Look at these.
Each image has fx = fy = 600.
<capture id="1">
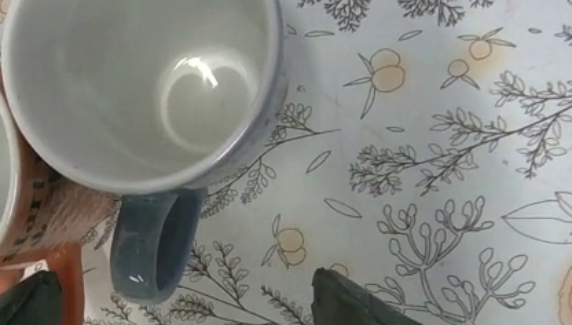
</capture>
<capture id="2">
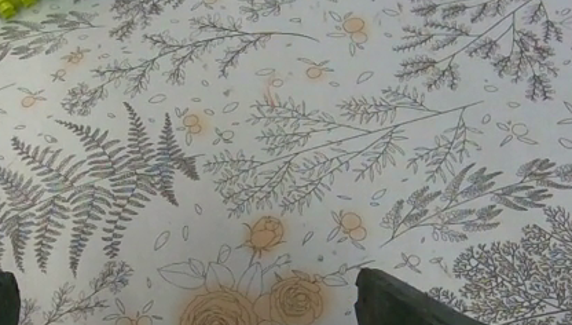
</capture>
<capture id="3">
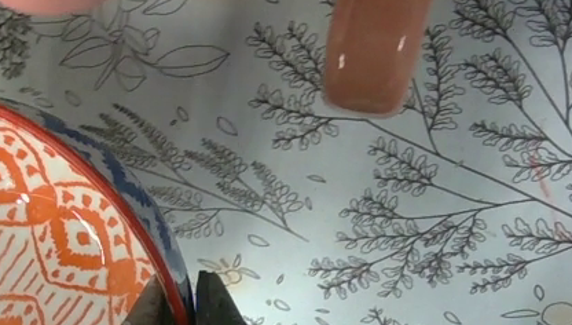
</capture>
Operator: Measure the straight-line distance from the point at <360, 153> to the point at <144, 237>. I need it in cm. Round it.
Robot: approx 7 cm
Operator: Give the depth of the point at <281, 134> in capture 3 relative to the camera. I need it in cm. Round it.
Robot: 17 cm, roughly.
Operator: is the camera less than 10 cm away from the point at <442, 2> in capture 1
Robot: no
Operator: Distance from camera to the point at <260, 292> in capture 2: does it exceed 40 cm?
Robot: no
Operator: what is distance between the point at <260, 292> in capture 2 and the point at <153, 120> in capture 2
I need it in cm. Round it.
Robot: Roughly 12 cm in a straight line.
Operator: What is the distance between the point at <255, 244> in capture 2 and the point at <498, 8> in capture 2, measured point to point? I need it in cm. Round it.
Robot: Just about 21 cm.
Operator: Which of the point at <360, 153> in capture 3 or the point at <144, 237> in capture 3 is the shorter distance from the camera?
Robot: The nearer one is the point at <144, 237> in capture 3.
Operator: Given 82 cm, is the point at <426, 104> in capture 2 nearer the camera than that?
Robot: yes
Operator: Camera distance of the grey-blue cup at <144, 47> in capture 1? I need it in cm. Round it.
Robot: The depth is 19 cm.
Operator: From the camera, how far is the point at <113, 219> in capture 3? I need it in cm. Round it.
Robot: It's about 15 cm away.
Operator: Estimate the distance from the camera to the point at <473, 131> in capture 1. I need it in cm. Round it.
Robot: It's roughly 21 cm from the lens.
